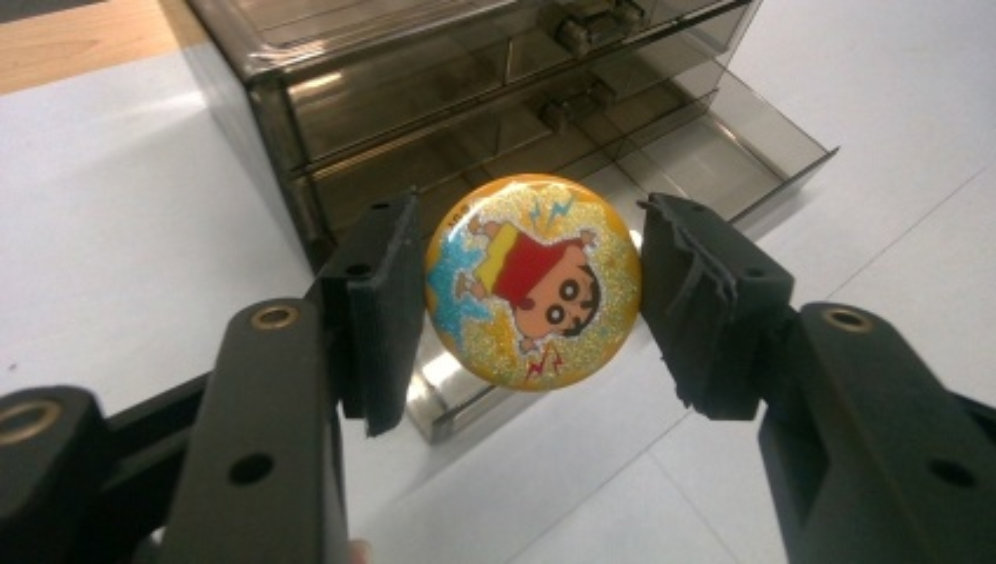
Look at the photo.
Width-wise, the round badge comes in at 1.6 inches.
From the lens, the round badge is about 3.8 inches away.
